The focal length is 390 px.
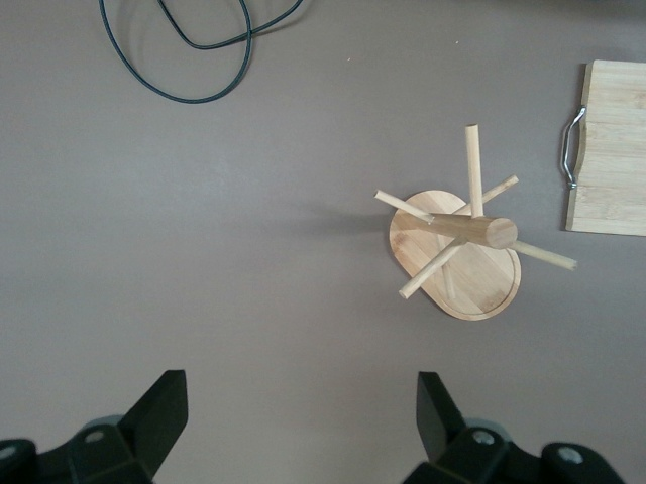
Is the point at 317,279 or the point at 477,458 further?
the point at 317,279

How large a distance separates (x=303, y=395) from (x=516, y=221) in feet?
1.380

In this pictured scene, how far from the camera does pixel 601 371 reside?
1.974ft

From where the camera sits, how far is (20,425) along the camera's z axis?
2.044ft

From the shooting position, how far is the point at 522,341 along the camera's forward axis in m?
0.599

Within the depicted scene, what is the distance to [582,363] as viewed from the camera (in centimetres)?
60.1

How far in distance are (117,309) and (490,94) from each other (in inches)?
25.46

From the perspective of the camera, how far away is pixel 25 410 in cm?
62.1

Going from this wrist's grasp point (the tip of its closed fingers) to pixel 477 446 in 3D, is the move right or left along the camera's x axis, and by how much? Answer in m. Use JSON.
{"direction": "right", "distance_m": 0.050}

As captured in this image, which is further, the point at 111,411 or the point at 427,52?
the point at 111,411

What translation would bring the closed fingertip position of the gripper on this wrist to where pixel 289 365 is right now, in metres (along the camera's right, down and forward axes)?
(-0.047, 0.123, 0.444)

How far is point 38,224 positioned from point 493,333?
715 millimetres

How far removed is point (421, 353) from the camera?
1.979ft

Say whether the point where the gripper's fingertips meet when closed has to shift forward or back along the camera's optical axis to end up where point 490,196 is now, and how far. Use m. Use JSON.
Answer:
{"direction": "forward", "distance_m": 0.261}

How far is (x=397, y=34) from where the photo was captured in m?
0.560

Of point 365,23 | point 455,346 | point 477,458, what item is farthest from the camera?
point 455,346

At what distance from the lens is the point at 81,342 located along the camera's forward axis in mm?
609

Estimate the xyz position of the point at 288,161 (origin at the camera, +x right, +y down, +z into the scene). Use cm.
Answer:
(-5.6, -12.5, 57.9)

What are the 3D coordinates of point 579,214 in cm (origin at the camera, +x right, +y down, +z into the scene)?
(36.8, -4.7, 56.3)

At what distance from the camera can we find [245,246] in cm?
59.1

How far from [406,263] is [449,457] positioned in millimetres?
491

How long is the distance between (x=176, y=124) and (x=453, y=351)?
54.2cm

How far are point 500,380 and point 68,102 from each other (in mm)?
779

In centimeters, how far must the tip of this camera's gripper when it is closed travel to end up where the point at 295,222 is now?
43.5

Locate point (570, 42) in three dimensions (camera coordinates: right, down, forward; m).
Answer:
(0.351, -0.292, 0.556)

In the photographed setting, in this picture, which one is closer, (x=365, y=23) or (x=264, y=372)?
(x=365, y=23)

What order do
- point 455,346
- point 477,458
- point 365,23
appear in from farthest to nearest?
point 455,346, point 365,23, point 477,458
